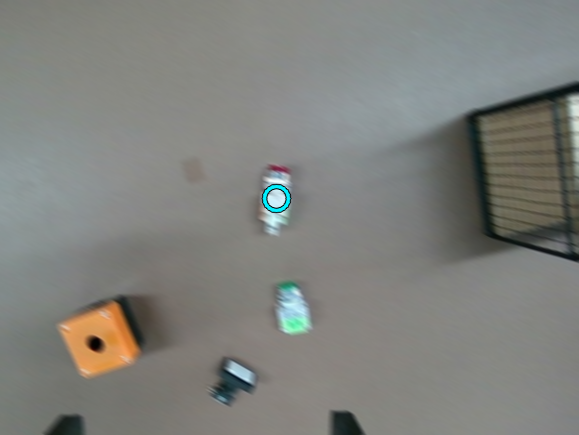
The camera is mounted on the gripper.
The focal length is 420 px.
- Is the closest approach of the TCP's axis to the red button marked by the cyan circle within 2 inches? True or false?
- false
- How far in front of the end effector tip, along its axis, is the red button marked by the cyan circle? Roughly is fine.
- 14 inches
